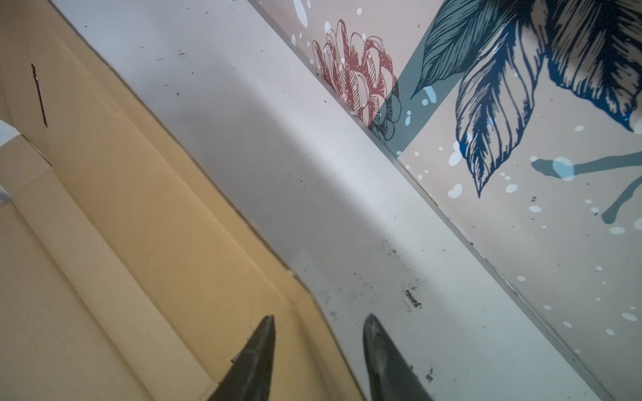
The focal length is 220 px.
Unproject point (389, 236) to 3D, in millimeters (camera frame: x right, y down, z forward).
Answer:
(107, 54, 345)

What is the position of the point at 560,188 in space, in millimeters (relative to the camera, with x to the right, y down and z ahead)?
(314, -12, 291)

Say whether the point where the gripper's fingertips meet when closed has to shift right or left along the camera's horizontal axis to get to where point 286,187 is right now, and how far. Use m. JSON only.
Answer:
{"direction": "left", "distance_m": 0.050}

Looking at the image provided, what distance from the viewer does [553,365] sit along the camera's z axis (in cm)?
31.4

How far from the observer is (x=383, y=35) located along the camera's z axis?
38.6 cm

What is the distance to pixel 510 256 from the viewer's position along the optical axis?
368 millimetres

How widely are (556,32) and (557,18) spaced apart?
12 mm

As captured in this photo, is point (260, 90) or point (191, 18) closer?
point (260, 90)

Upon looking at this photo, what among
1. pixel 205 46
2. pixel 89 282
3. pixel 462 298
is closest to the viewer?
pixel 89 282

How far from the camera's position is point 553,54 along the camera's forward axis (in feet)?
0.826

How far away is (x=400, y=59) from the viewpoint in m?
0.380

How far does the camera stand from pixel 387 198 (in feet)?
1.237

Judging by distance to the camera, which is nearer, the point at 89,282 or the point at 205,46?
the point at 89,282

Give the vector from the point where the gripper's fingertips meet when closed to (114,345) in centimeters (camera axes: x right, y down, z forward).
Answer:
(-18.7, 7.4, 11.0)

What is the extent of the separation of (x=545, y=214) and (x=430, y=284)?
183mm

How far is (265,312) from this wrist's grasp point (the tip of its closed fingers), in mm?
41

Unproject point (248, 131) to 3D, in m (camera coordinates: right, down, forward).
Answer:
(-0.114, -0.101, 0.369)

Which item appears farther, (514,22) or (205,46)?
(205,46)

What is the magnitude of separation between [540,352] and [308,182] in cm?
40.2

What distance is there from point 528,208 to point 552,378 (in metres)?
0.216

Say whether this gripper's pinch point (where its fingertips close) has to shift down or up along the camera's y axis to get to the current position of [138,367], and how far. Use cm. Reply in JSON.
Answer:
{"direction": "down", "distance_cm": 9.1}

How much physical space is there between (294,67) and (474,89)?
0.334m

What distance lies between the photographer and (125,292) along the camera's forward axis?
221mm

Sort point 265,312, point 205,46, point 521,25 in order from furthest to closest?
point 205,46 > point 521,25 > point 265,312

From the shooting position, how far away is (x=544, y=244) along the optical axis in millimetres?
327

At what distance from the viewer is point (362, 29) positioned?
1.343 ft

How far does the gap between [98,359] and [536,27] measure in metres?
0.543
